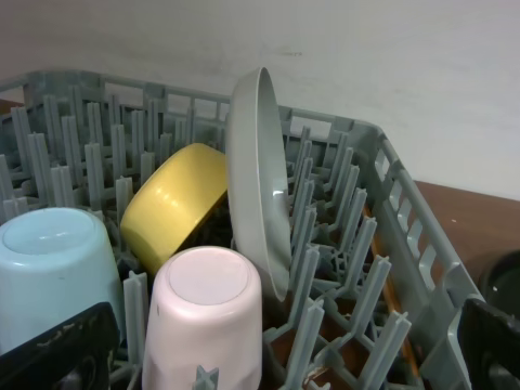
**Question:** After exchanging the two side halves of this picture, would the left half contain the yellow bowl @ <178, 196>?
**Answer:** No

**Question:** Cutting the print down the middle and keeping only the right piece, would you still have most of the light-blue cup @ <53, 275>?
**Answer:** No

